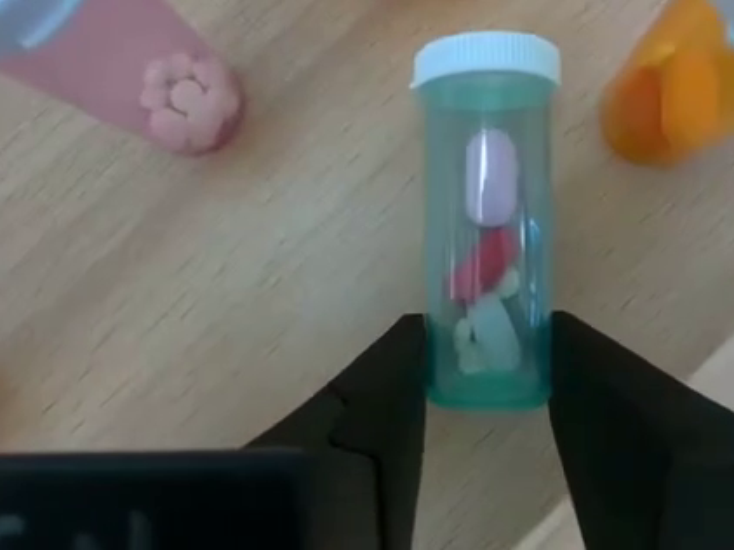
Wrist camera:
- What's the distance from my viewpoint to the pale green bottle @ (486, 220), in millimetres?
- Roughly 100 mm from the viewpoint.
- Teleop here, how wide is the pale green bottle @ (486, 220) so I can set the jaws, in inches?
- Something like 0.9 in.
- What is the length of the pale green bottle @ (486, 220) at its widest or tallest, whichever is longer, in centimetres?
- Around 6.5 cm, longest side.
